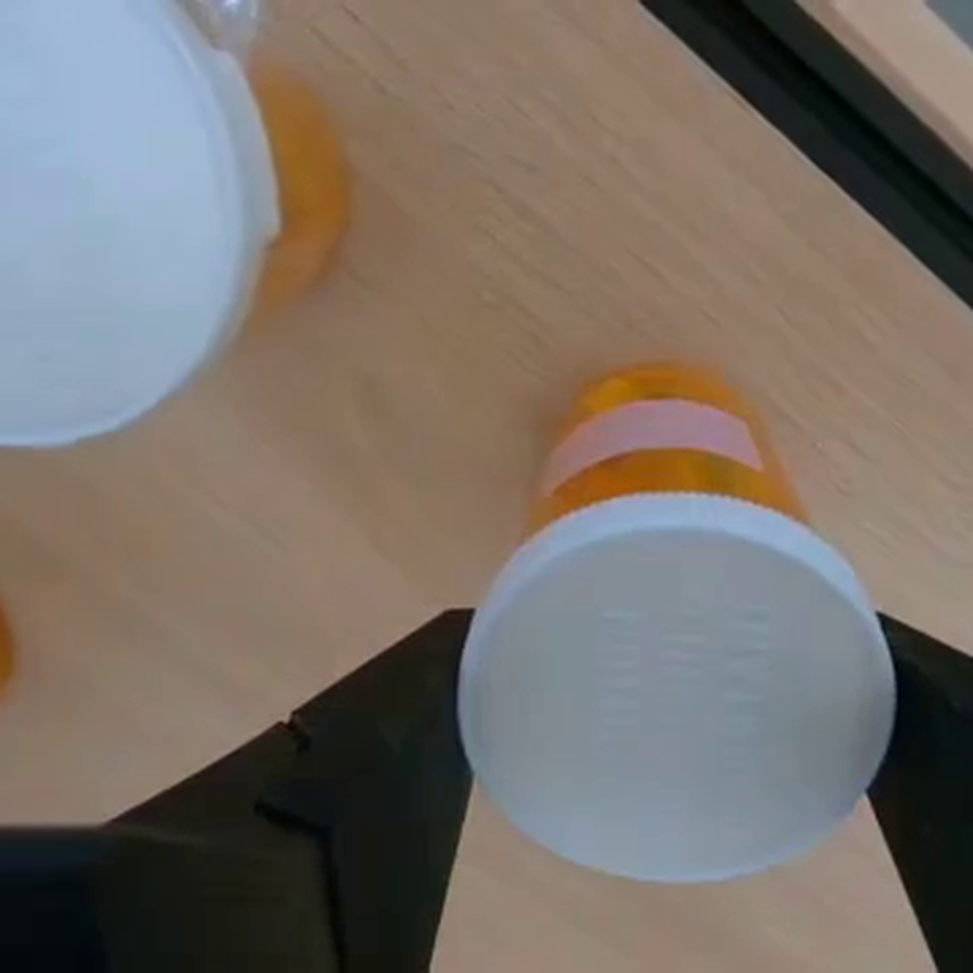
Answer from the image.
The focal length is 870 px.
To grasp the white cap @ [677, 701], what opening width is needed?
about 4 centimeters

